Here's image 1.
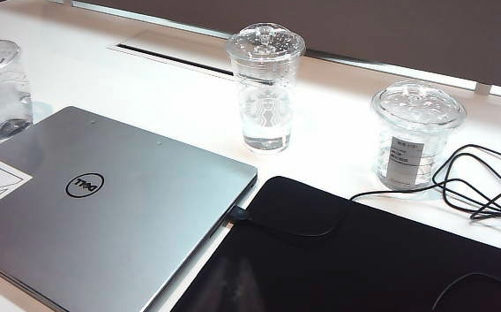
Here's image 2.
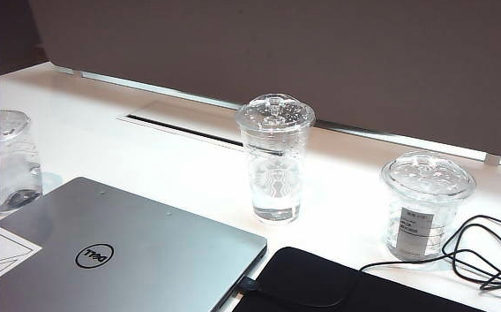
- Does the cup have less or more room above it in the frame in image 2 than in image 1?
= more
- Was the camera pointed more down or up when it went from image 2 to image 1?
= down
